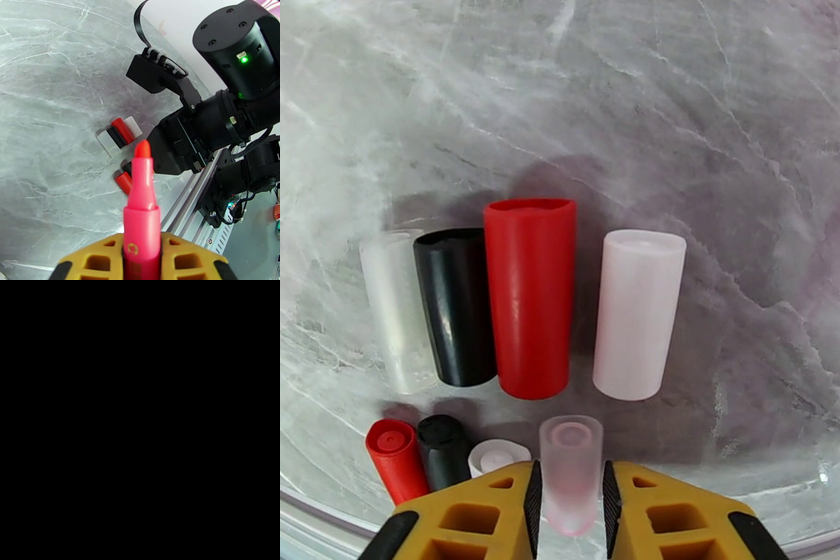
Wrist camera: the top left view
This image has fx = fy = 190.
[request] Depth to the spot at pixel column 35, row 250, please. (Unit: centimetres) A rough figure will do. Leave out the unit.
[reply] 15
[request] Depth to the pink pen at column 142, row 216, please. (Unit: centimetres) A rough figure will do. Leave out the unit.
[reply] 7
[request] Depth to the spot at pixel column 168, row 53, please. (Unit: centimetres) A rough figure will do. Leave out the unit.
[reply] 48
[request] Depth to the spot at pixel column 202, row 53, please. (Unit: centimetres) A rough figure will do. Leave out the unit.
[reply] 12
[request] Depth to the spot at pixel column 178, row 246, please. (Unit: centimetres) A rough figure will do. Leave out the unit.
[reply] 7
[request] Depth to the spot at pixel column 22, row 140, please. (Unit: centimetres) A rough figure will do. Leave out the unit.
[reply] 19
